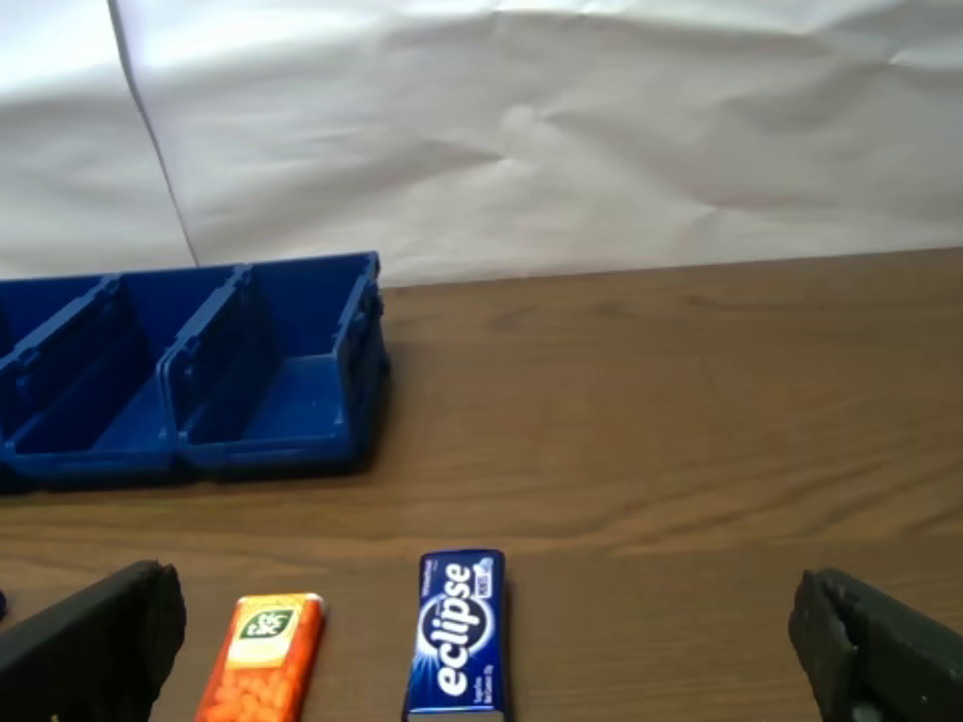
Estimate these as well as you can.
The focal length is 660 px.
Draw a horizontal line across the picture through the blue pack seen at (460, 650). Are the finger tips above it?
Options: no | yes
yes
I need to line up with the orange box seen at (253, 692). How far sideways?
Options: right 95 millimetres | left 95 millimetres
left 95 millimetres
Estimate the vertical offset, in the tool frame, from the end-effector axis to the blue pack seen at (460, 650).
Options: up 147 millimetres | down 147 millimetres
down 147 millimetres
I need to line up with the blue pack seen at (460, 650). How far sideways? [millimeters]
left 16 millimetres
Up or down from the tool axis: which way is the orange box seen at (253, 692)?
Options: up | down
down
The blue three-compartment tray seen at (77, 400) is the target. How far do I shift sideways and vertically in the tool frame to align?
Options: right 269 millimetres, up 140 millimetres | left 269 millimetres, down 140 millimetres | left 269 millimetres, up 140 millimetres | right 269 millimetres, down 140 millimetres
left 269 millimetres, down 140 millimetres
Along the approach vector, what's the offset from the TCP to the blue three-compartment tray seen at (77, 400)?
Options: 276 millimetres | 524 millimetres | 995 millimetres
276 millimetres
